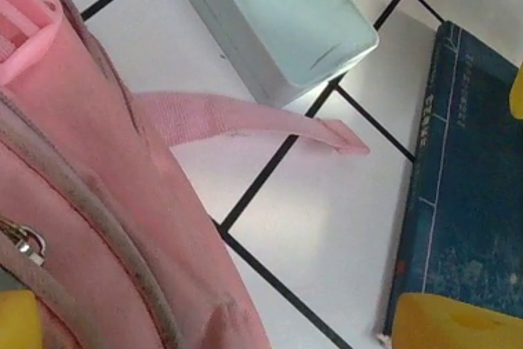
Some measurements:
Q: Which direction of camera yaw, right or left, would take the book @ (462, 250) farther from the middle of the image?
A: left
Q: Is 'go left' good advice for getting the gripper to the book, judging by the camera view?
A: no
